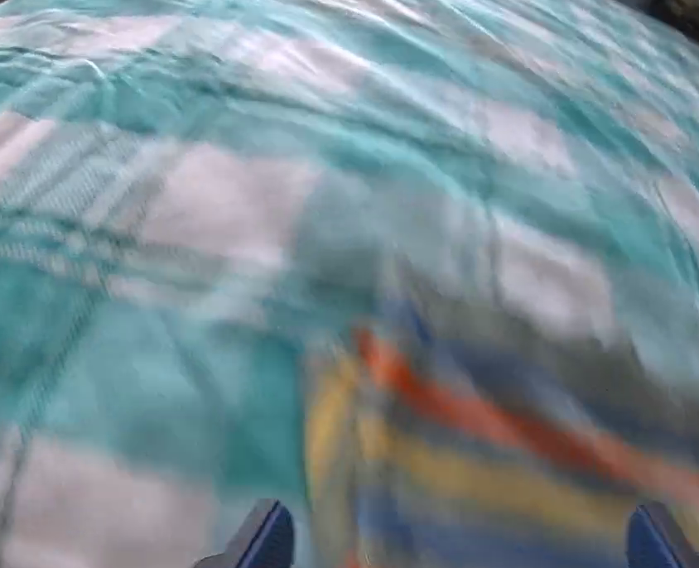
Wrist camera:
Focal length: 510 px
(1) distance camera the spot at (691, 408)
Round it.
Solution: I'd say 0.21 m.
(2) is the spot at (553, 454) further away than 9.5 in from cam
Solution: No.
